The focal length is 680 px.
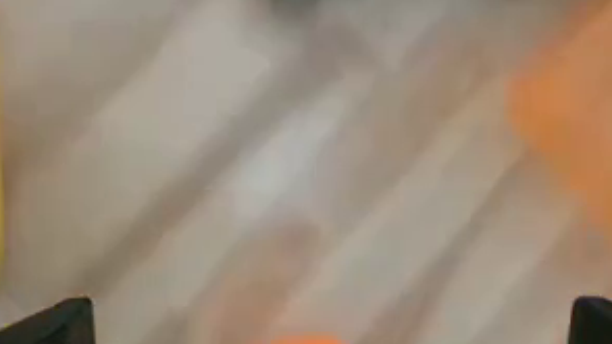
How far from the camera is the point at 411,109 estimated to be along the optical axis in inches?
14.36

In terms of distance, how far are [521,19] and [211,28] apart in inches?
6.74

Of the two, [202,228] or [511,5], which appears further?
[511,5]

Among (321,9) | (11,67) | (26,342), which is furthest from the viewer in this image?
(321,9)

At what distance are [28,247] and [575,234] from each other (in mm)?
295

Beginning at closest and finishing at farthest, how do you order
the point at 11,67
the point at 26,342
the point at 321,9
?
the point at 26,342 → the point at 11,67 → the point at 321,9

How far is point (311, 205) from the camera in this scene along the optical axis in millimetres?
351

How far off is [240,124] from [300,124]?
0.03 metres

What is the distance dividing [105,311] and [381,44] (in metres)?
0.20

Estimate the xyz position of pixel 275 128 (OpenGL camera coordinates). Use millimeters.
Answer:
(-16, 22, -348)

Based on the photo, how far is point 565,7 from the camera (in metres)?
0.39

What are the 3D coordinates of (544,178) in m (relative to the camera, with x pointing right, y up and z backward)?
(0.133, -0.004, -0.382)

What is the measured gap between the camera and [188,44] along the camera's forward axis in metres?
0.34

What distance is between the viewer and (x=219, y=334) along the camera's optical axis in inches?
13.35

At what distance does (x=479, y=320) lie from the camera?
0.37 m

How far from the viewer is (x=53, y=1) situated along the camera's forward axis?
12.75 inches

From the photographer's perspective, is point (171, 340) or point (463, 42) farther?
point (463, 42)

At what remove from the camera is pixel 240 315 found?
1.121 ft

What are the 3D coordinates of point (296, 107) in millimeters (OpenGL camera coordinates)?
(-5, 33, -351)

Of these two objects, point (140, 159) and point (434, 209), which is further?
point (434, 209)

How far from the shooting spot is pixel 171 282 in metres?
0.33

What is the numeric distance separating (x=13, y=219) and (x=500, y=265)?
25.6 cm

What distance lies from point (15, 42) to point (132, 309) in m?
0.14
